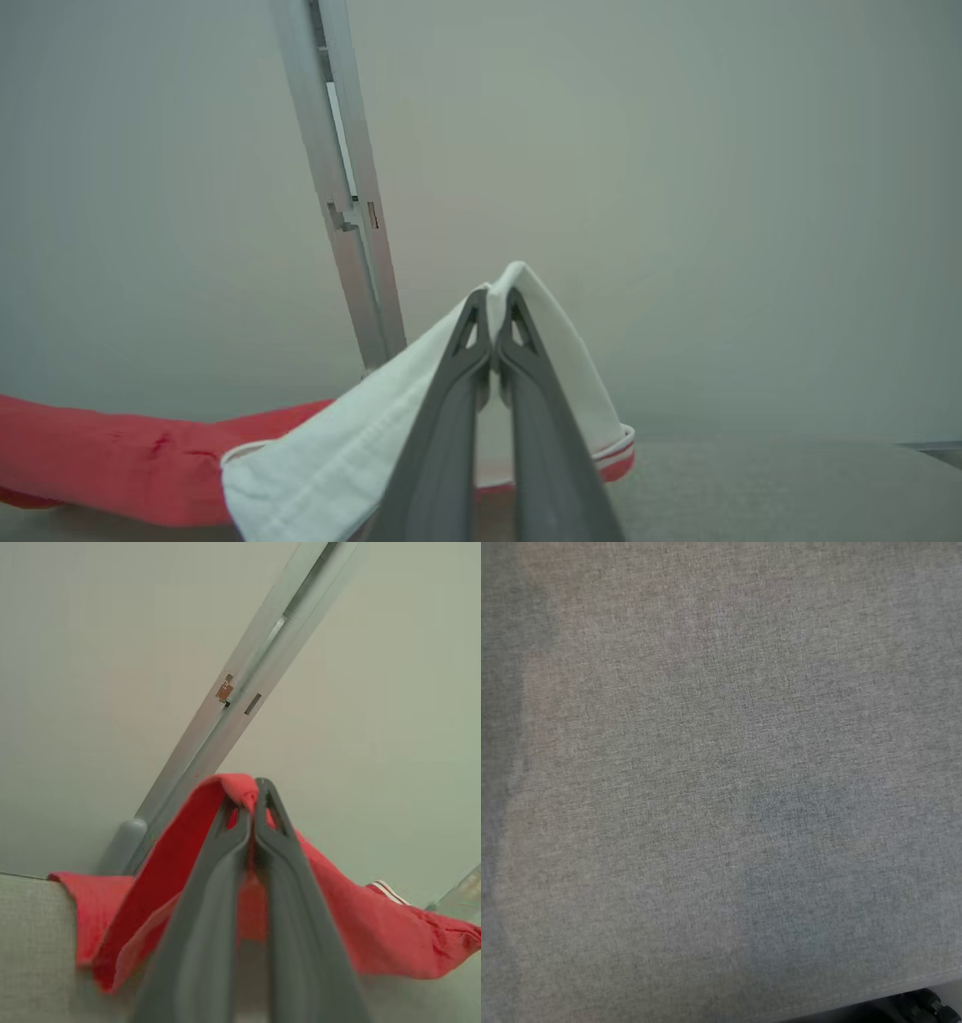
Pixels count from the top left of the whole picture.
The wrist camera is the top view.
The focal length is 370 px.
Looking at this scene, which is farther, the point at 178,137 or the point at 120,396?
the point at 120,396

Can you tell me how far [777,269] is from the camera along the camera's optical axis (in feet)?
1.510

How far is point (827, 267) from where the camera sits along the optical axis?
0.455m

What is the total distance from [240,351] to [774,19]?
803 millimetres

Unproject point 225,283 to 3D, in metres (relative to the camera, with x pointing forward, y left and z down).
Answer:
(0.529, 0.369, 0.020)

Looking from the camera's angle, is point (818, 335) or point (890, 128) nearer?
point (890, 128)

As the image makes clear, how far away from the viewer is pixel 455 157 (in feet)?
1.451

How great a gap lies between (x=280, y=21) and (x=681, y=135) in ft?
1.526

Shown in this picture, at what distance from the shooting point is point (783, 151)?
1.346ft

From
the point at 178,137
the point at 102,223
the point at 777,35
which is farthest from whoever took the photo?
the point at 102,223

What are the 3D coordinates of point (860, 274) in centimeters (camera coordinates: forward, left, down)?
(45.4, -48.3, 0.5)

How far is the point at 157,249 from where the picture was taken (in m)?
0.518

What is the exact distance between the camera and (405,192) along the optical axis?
0.463 meters

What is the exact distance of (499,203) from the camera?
1.502ft

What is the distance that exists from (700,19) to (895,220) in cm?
34.5

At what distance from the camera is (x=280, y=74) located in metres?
0.423

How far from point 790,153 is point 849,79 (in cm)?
9.1
